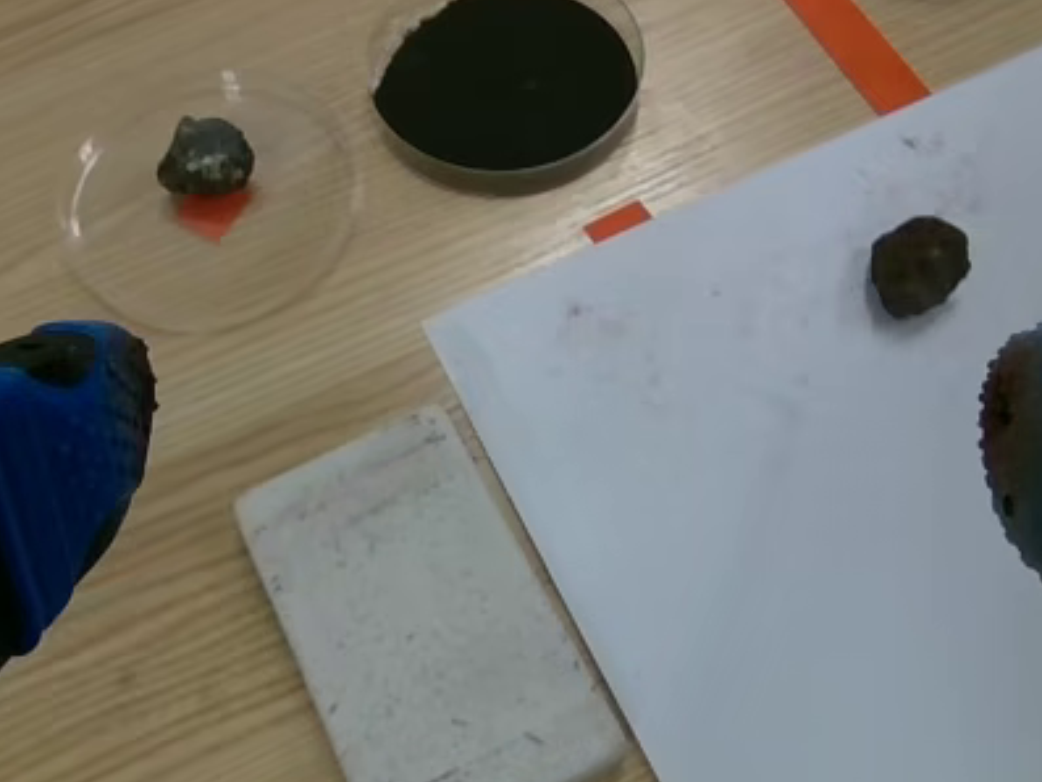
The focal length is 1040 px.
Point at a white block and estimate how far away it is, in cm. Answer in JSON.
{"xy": [426, 633], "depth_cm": 25.0}
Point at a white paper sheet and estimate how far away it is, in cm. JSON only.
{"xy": [867, 576], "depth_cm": 26.2}
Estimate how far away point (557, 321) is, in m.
0.30
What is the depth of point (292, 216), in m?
0.32
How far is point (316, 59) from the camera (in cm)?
34.6
